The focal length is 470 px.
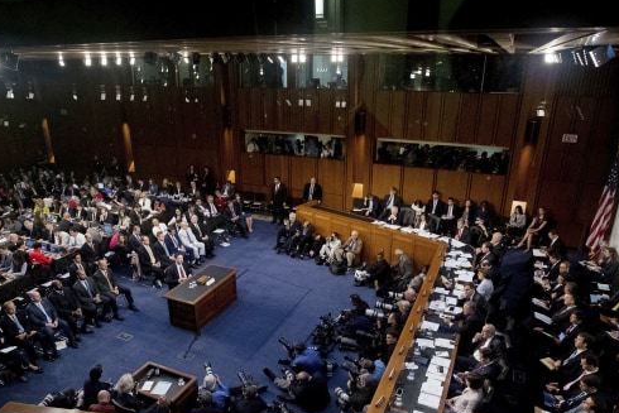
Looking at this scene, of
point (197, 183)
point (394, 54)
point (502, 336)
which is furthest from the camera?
point (197, 183)

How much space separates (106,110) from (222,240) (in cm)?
815

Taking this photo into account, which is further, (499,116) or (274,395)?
(499,116)

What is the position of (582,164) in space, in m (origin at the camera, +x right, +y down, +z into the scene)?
(6.49, -0.96, 11.77)

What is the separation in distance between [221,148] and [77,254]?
6.95m

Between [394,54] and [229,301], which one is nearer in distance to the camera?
[229,301]

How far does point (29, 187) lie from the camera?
50.5ft

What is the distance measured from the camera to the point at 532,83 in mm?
11849

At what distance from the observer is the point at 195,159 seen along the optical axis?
53.8ft

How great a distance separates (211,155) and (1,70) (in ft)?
29.6

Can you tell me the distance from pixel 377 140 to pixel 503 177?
354cm

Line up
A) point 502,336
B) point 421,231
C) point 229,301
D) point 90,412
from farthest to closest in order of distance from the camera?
point 421,231
point 229,301
point 502,336
point 90,412

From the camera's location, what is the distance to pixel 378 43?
368 centimetres

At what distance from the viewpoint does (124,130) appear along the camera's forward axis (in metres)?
17.2

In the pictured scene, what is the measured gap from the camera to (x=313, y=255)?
1162 centimetres

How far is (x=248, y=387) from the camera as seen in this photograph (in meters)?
5.62

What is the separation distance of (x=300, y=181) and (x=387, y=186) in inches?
109

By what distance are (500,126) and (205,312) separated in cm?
875

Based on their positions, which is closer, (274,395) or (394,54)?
(274,395)

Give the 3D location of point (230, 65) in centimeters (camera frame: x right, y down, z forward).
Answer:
(-247, -436, 1491)

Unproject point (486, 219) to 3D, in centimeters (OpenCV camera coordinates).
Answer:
(458, 36, 1257)

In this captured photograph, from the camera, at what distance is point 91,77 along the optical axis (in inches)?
676

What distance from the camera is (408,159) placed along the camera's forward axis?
13.6 meters
